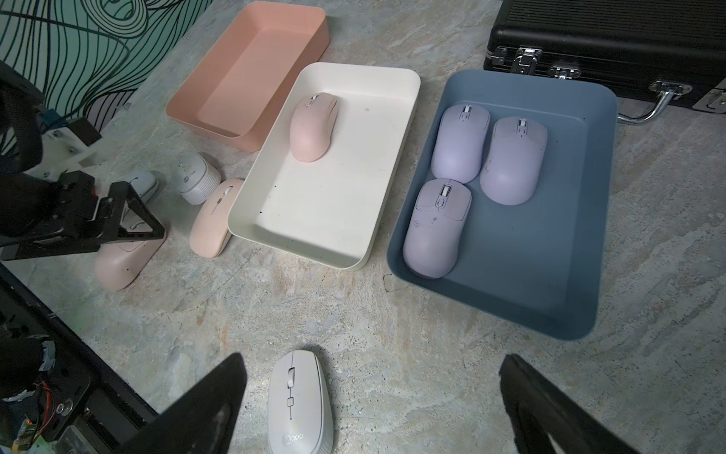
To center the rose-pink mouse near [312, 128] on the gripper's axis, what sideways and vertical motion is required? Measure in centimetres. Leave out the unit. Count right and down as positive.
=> (-8.1, -4.2)
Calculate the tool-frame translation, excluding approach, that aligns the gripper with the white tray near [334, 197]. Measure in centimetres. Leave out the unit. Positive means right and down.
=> (-4.9, 3.6)
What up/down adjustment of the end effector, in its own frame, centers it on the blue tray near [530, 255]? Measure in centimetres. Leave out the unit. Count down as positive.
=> 6.4
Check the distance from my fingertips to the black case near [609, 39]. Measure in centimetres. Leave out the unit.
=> 41.1
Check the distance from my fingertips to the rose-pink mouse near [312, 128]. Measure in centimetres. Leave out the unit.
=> 32.5
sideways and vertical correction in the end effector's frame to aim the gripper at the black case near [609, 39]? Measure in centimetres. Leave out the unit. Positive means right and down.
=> (26.8, -13.5)
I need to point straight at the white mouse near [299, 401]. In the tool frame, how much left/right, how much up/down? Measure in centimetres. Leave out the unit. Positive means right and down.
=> (-6.7, 16.0)
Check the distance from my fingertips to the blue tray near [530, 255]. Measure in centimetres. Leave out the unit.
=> 25.4
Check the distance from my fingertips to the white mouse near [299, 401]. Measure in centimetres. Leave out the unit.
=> 19.3
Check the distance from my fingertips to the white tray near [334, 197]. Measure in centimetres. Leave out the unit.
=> 27.2
